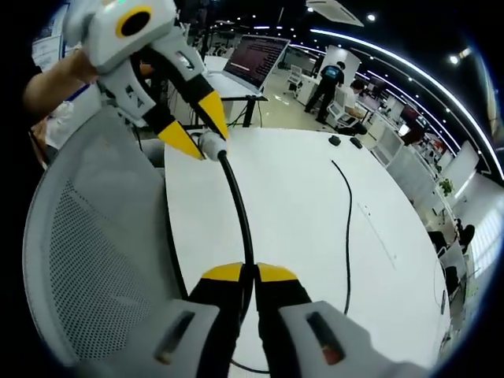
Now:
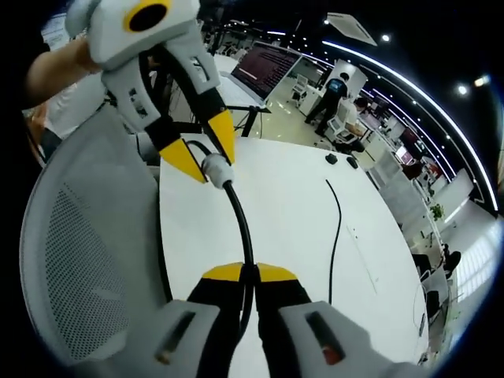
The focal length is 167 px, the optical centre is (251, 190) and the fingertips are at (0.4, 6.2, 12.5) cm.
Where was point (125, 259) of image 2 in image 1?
[137, 260]
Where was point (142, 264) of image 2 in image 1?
[154, 265]
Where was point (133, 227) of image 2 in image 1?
[143, 226]
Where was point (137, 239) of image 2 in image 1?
[148, 239]
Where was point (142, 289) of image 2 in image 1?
[155, 290]
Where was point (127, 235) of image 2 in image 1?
[137, 235]
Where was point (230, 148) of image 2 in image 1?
[221, 124]
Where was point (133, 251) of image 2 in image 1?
[144, 251]
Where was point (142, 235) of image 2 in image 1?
[152, 235]
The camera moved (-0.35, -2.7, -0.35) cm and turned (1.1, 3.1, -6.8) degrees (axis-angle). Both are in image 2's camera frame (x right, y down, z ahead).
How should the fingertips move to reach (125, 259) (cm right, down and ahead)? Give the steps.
In image 1: (137, 260)
Lens distortion: too large to triangulate
Depth ≈ 19.9 cm
Right of the camera ≈ -20.9 cm
Down from the camera ≈ 11.4 cm
Offset = (right, down, depth) − fingertips = (-20.9, 11.4, 19.9) − (0.4, 6.2, 12.5) = (-21.3, 5.2, 7.4) cm
Between the fingers? no
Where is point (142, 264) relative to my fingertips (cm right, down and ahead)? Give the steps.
In image 1: (154, 265)
Lens distortion: too large to triangulate
Depth ≈ 23.3 cm
Right of the camera ≈ -20.0 cm
Down from the camera ≈ 13.6 cm
Offset = (right, down, depth) − fingertips = (-20.0, 13.6, 23.3) − (0.4, 6.2, 12.5) = (-20.4, 7.4, 10.8) cm
Between the fingers? no
